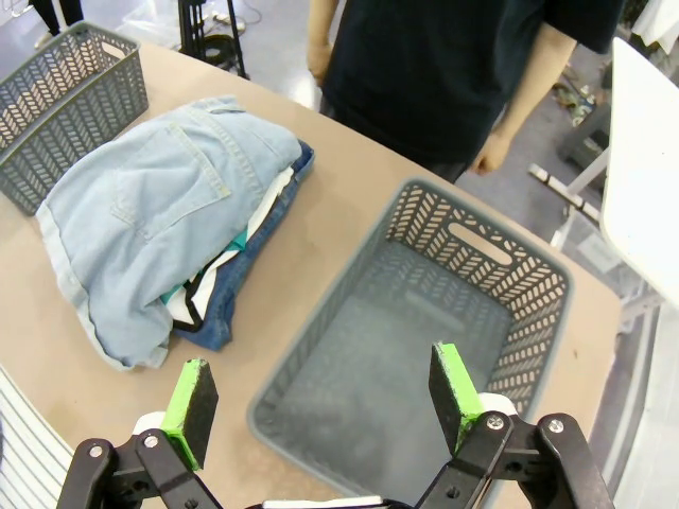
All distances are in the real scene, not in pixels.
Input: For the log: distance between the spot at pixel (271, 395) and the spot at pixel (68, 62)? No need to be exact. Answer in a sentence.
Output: The distance separating the spot at pixel (271, 395) and the spot at pixel (68, 62) is roughly 27 in.
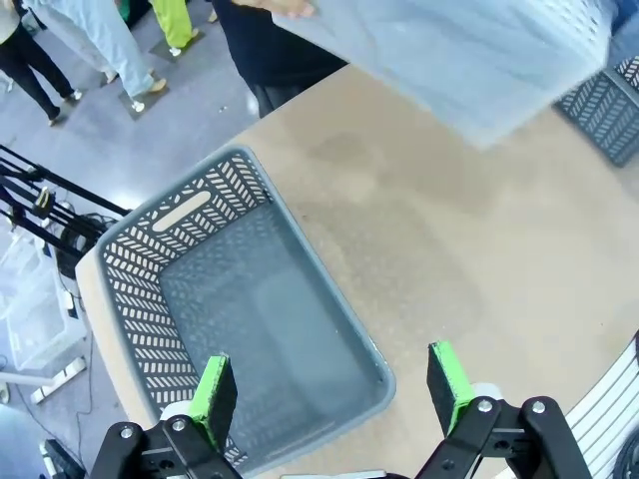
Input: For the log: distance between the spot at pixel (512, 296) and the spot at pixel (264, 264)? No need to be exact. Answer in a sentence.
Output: The distance separating the spot at pixel (512, 296) and the spot at pixel (264, 264) is roughly 12 in.
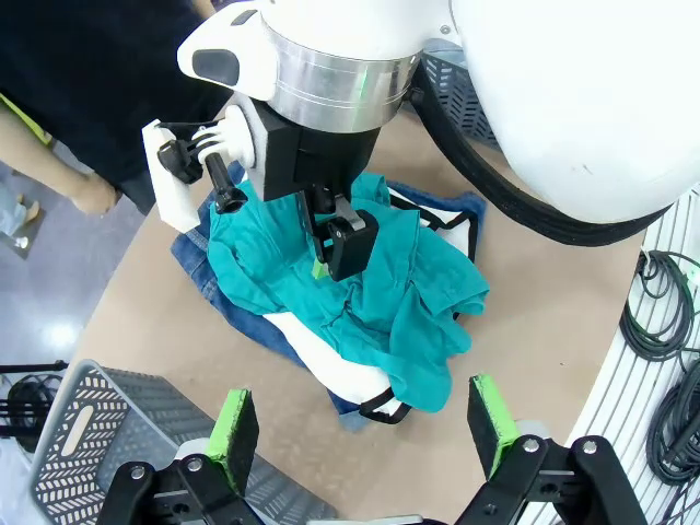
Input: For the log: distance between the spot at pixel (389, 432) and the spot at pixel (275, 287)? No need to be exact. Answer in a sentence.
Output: The distance separating the spot at pixel (389, 432) and the spot at pixel (275, 287) is roughly 8 in.
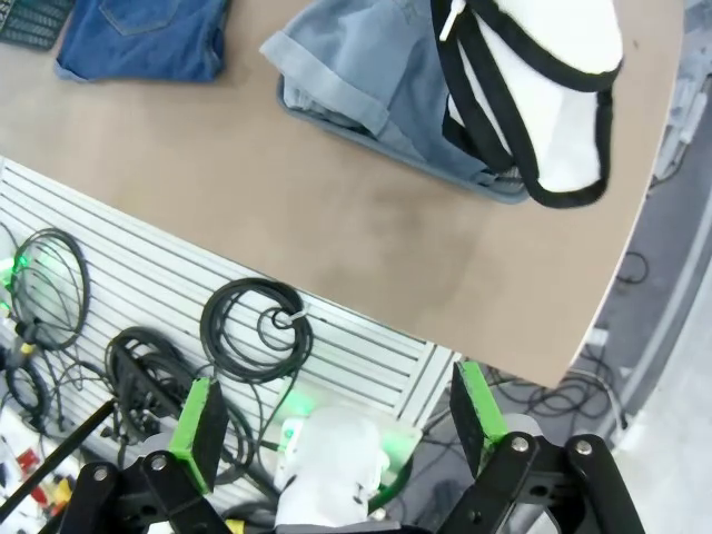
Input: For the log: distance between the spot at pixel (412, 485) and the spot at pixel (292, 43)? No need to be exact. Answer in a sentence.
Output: The distance separating the spot at pixel (412, 485) and the spot at pixel (292, 43) is roughly 66 in.
